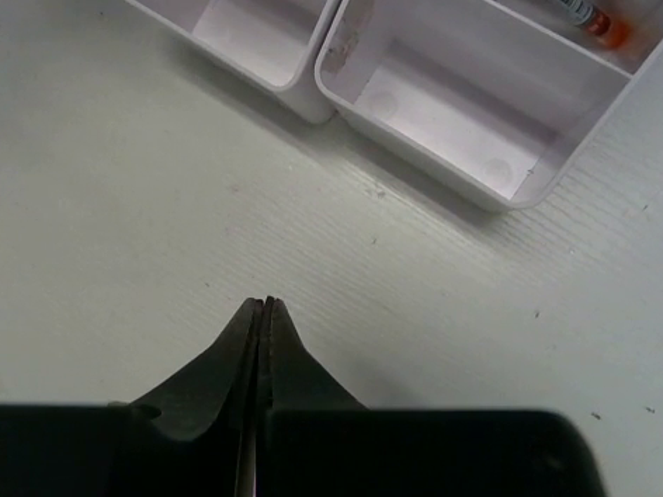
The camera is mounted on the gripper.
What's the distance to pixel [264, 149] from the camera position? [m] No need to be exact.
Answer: About 0.28 metres.
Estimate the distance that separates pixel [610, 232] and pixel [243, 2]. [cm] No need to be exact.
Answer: About 21 centimetres.
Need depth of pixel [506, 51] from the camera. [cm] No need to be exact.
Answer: About 20 centimetres.
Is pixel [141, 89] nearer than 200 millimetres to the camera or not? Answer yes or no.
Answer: No.
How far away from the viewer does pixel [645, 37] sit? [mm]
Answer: About 214 millimetres.
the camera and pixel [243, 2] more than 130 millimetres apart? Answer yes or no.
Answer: Yes.
